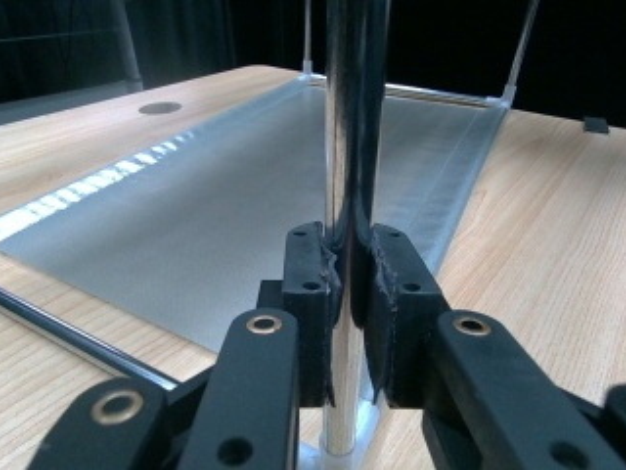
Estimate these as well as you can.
How far does the spot at (x=441, y=145) lie from the point of view of this shot? Tell me briefly.
It's roughly 41.0 cm from the lens.

What is the direct line distance between the spot at (x=114, y=185) and the spot at (x=554, y=302)? Tell me briefly.
The distance is about 31.4 cm.

Which object lies further away from the lens, the spot at (x=435, y=218) or the spot at (x=589, y=363)? Tell me briefly.
The spot at (x=435, y=218) is deeper.

Tell me how far into the scene the spot at (x=114, y=185) sits, measured from the camera. Tell me briefly.
Around 33.3 cm.

Let me know the depth of the spot at (x=591, y=304). Tell me briefly.
I'd estimate 22.3 cm.

